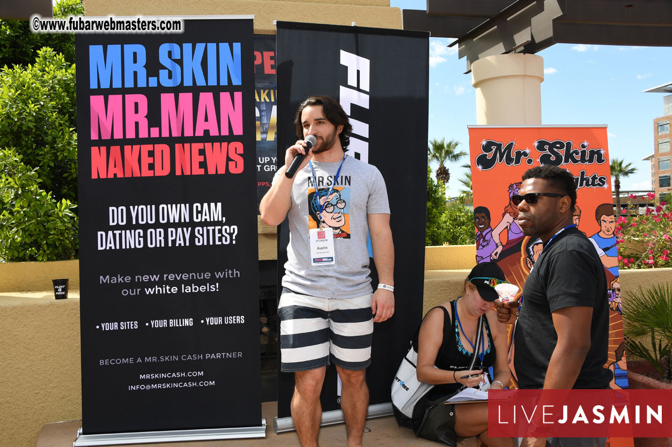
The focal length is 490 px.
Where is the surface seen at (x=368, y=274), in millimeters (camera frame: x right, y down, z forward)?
(187, 294, 2770)

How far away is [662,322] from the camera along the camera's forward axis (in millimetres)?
3484

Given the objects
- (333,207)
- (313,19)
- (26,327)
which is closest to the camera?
(333,207)

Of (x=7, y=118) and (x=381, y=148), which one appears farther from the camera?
(x=7, y=118)

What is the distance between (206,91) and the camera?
301 cm

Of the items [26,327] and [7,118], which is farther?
[7,118]

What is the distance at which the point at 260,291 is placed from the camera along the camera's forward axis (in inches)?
157

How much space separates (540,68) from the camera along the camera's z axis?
5.84 m

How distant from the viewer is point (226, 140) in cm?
303

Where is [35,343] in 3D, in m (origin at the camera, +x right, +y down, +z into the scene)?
(-1.95, 0.78, 3.16)

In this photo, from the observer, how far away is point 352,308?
2600mm

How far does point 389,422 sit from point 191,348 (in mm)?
1393

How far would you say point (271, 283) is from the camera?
4051mm

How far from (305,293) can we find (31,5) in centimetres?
395

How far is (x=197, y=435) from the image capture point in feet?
9.71

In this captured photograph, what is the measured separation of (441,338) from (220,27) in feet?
7.68

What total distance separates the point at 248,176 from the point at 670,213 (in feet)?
15.9

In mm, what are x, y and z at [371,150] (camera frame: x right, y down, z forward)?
(238, -491, 3271)

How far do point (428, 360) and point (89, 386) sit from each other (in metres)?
2.04

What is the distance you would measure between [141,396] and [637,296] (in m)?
3.92

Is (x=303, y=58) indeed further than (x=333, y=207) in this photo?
Yes

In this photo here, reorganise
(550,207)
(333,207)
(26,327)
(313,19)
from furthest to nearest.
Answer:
(313,19), (26,327), (333,207), (550,207)

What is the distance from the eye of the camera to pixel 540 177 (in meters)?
1.90
